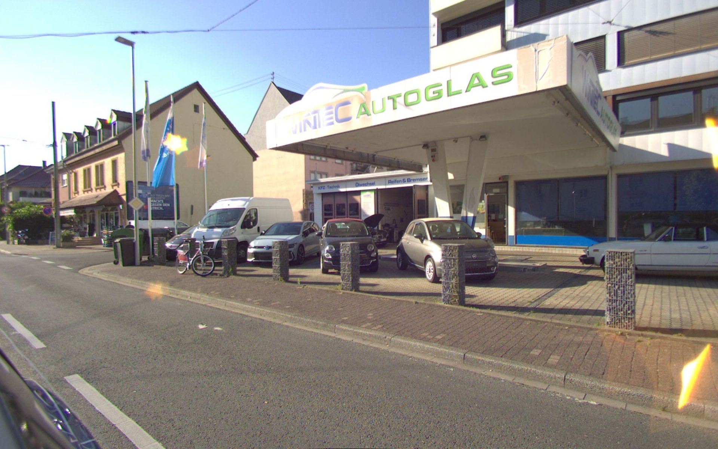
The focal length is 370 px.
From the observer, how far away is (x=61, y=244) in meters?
27.2

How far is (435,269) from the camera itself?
8.44 m

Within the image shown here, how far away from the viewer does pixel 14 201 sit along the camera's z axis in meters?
57.1

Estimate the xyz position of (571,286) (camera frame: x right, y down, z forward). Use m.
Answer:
(4.66, 1.31, 7.95)

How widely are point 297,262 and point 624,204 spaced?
482 inches

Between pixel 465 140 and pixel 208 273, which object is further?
pixel 465 140

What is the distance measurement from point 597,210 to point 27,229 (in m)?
43.5

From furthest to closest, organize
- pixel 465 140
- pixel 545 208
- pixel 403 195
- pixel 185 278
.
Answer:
pixel 403 195 → pixel 545 208 → pixel 465 140 → pixel 185 278

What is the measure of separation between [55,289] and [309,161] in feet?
108

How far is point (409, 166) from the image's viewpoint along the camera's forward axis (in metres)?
17.2

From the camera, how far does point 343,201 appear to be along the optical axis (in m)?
23.8

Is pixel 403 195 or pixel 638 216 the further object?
pixel 403 195

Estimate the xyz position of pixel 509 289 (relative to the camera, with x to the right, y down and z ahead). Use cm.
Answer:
(322, 132, 768)

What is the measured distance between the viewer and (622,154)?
13373mm

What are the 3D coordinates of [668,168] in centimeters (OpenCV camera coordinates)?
(1105, -186, 1309)

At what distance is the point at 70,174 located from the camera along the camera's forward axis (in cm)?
3642

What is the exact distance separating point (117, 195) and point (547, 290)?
30.4m

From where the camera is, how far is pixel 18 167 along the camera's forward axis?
62.8 m

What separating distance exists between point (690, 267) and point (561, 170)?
304 inches

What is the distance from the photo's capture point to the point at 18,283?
35.2 feet

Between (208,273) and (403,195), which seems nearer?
(208,273)

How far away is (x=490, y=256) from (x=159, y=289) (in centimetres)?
806

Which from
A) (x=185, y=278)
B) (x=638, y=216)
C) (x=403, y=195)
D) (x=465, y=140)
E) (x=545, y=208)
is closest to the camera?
(x=185, y=278)
